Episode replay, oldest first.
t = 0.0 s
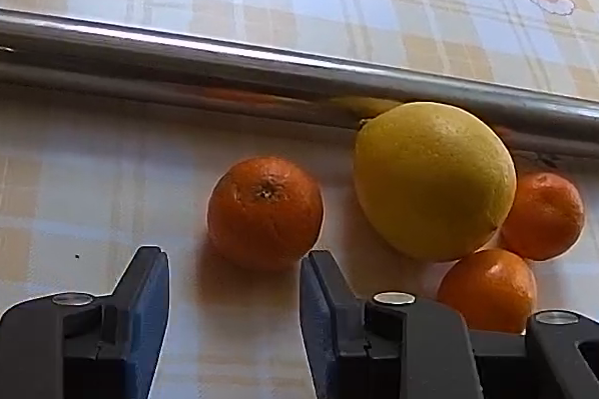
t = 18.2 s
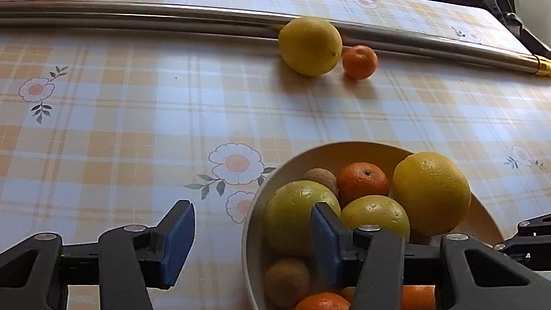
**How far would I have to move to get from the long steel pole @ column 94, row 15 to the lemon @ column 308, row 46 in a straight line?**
The distance is about 20.8cm.

